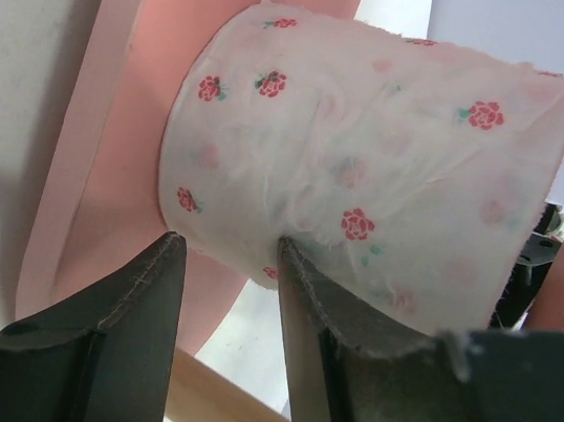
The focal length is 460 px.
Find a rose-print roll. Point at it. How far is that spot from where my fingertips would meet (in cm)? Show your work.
Where the fingertips would meet: pixel (229, 244), depth ≈ 14.9 cm
Rose-print roll: pixel (363, 140), depth ≈ 13.2 cm
Ahead = object depth - fingertip depth = 13.2 - 14.9 = -1.7 cm
Right of the fingertips ≈ 3.9 cm
Down from the fingertips ≈ -3.2 cm
Straight-line distance = √(ahead² + right² + down²) = √((-1.7)² + 3.9² + (-3.2)²) = 5.3 cm
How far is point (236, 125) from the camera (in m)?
0.151
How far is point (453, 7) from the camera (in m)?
0.602
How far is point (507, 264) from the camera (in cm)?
11.4
